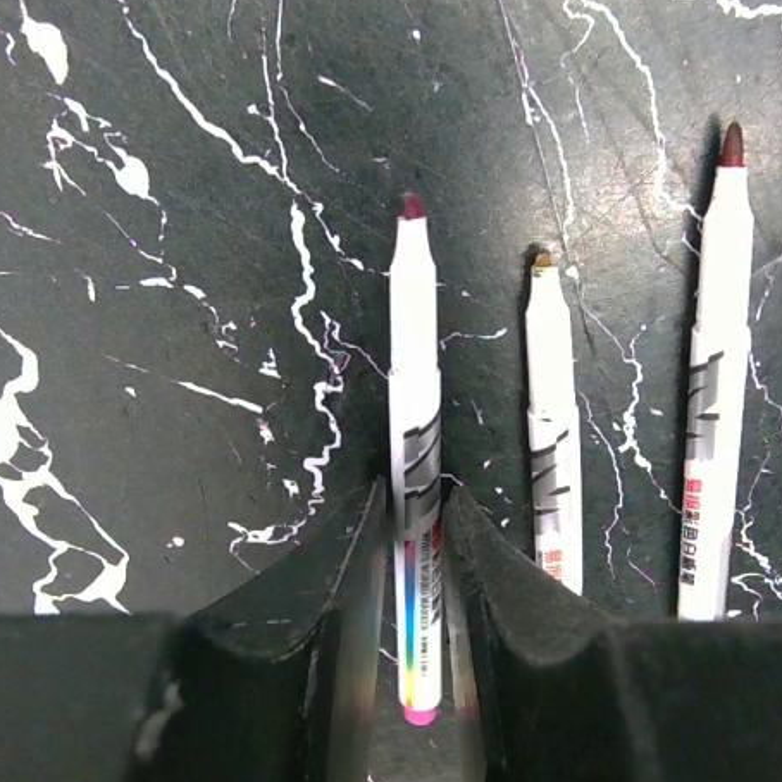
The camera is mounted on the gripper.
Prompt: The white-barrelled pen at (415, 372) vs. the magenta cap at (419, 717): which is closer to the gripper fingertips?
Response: white-barrelled pen

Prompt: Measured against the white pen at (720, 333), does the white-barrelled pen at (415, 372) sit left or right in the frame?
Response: left

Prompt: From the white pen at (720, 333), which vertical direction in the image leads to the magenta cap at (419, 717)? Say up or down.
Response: down

